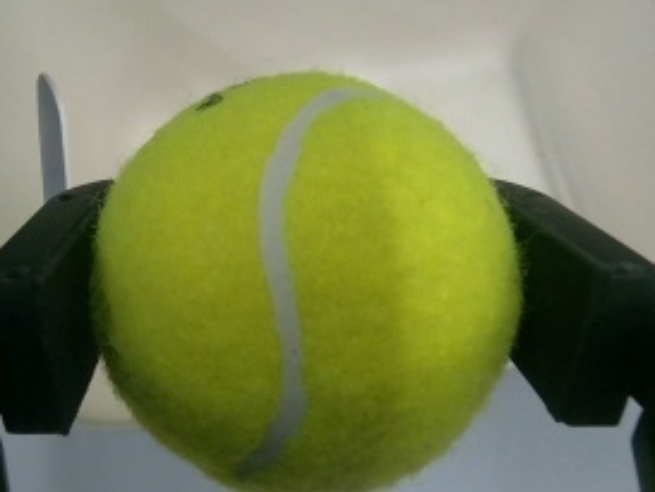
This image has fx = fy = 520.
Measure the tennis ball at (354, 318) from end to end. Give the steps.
True size ≈ 6.3 cm
Opposite edges: (125, 166), (480, 403)
Size in pixels = √((480 - 125)² + (403 - 166)²) = 427 px
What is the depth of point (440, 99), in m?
0.298
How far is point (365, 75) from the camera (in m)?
0.301
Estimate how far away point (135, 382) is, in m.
0.075
